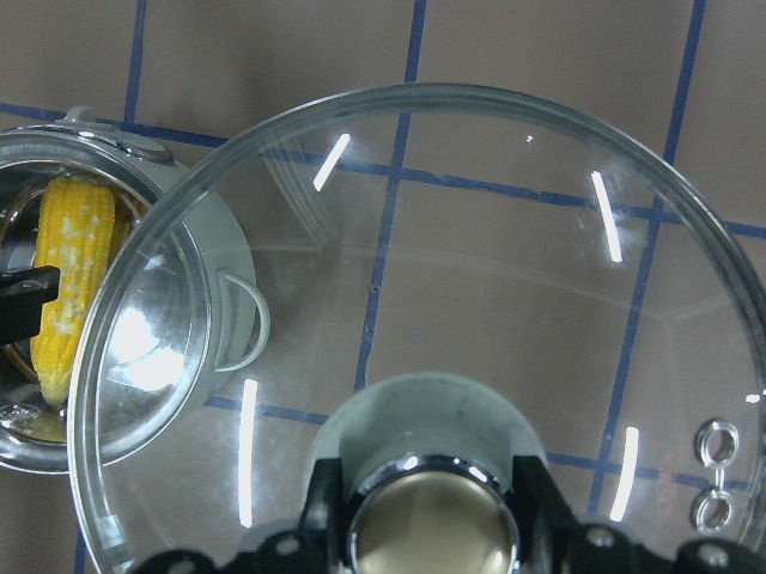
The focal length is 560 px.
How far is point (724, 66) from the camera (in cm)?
47.7
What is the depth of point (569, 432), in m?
0.519
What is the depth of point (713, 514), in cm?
21.1
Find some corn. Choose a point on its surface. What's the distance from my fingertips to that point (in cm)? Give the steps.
Where the fingertips would meet: at (426, 487), depth ~ 16.0 cm
Corn: at (76, 227), depth ~ 41.9 cm
Ahead = object depth - fingertip depth = 41.9 - 16.0 = 25.9 cm
Right of the fingertips ~ -24.5 cm
Down from the fingertips ~ -10.2 cm
Distance = sqrt(ahead**2 + right**2 + down**2) = sqrt(25.9**2 + (-24.5)**2 + (-10.2)**2) = 37.1 cm
